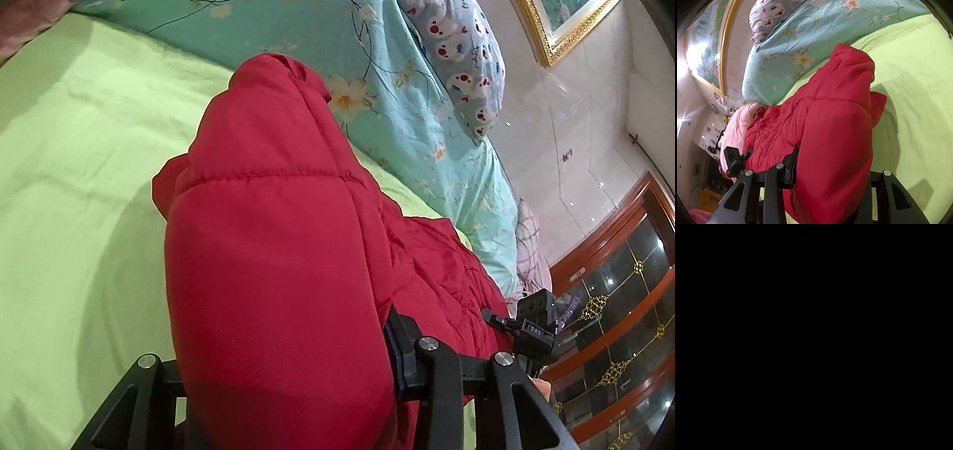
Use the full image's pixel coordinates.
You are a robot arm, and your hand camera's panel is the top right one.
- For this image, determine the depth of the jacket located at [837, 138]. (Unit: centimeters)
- 7.1 cm or so.
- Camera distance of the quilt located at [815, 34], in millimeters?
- It's roughly 309 mm from the lens.
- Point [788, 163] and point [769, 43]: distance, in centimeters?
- It comes to 50.5 cm.
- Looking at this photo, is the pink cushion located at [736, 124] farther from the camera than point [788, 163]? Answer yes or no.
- yes
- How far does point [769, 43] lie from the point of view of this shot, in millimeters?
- Maybe 359 mm.
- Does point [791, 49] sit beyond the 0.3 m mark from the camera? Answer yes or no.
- yes
